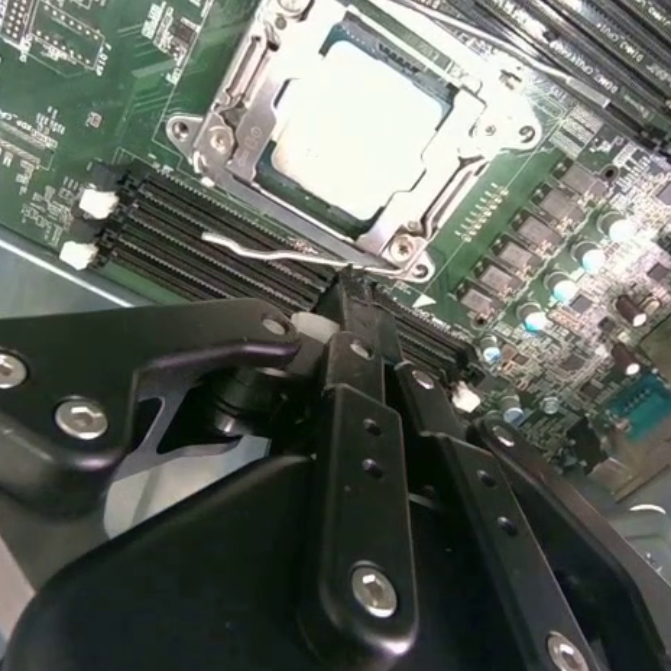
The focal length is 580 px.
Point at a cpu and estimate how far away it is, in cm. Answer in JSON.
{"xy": [356, 126], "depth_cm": 17.2}
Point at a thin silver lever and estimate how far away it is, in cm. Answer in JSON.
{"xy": [288, 255], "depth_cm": 20.1}
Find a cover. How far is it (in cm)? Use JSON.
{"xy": [493, 112], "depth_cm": 17.4}
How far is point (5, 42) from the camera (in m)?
0.170
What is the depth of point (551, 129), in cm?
17.9
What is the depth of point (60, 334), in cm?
8.1
